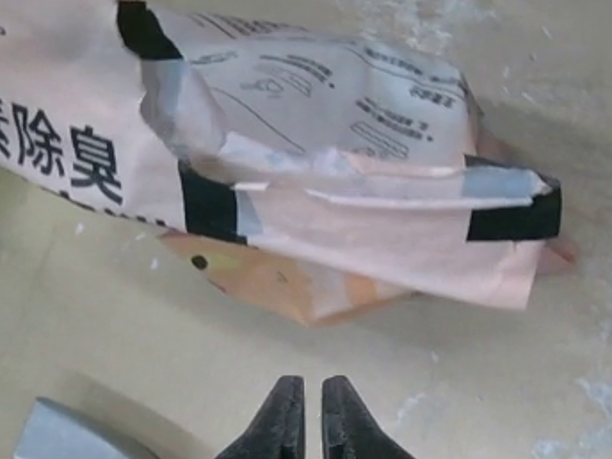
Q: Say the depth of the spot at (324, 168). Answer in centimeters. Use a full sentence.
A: The spot at (324, 168) appears at a camera distance of 21.0 cm.
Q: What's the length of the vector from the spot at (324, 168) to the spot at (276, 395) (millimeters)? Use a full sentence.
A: The vector from the spot at (324, 168) to the spot at (276, 395) has a length of 99 mm.
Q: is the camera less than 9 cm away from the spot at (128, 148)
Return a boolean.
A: false
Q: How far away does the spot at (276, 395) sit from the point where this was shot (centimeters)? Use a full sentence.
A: The depth of the spot at (276, 395) is 12.4 cm.
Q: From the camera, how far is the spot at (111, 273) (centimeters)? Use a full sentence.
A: Seen from the camera, the spot at (111, 273) lies at a depth of 46.5 cm.
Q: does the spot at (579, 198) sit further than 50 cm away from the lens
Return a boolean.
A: false
